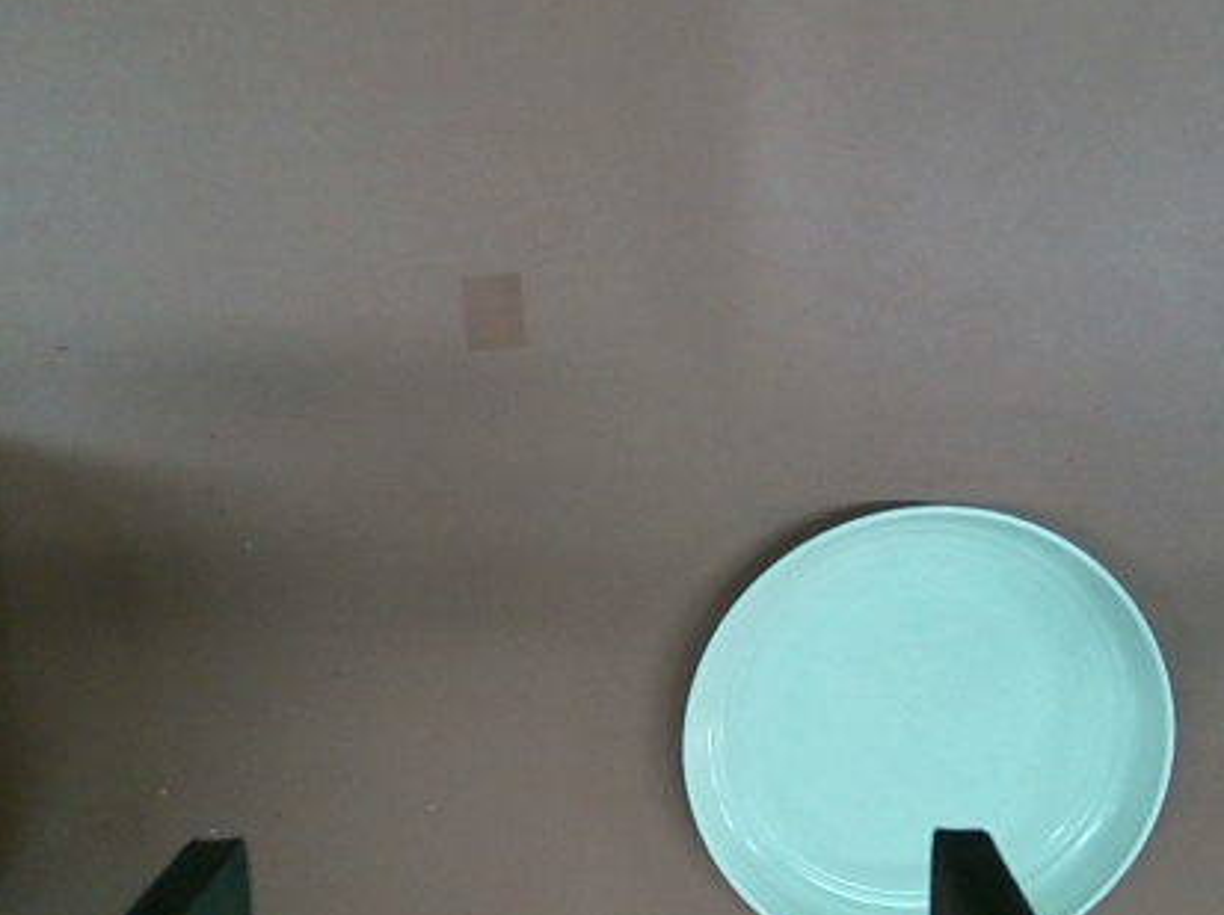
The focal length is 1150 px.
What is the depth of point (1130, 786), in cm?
46.9
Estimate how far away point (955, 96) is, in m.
0.450
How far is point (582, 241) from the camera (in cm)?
45.7
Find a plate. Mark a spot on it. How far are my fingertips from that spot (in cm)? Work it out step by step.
Where the fingertips would meet: pixel (598, 860), depth ≈ 16.4 cm
Plate: pixel (935, 667), depth ≈ 47.2 cm
Ahead = object depth - fingertip depth = 47.2 - 16.4 = 30.8 cm
Right of the fingertips ≈ 11.9 cm
Down from the fingertips ≈ 3.7 cm
Total distance = √(ahead² + right² + down²) = √(30.8² + 11.9² + 3.7²) = 33.2 cm
